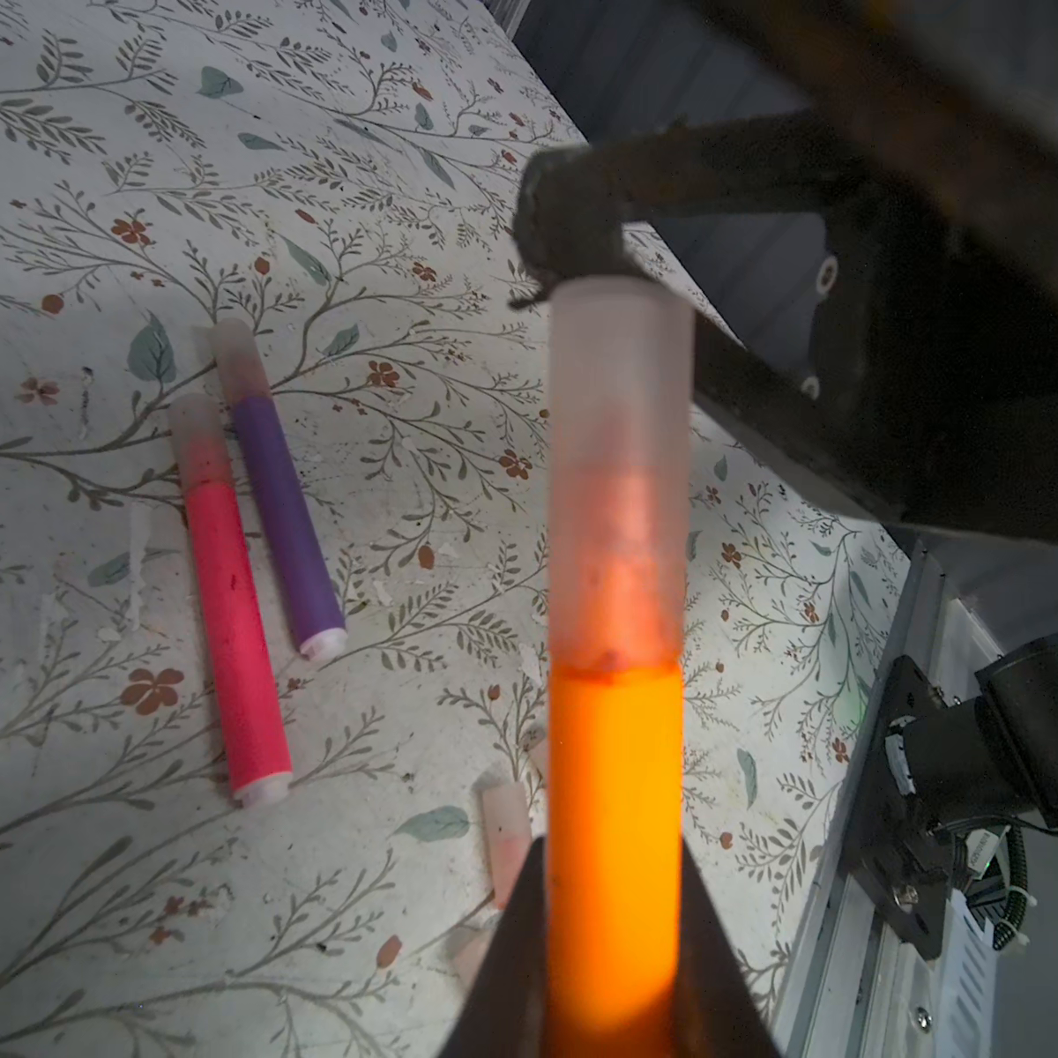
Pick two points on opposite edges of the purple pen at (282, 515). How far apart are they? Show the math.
Physical size: about 13.8 cm
Edges: (221, 321), (328, 661)
Size in pixels = sqrt((328 - 221)^2 + (661 - 321)^2) = 356 px
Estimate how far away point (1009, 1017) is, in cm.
33.4
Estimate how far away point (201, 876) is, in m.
0.159
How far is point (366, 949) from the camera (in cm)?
17.3
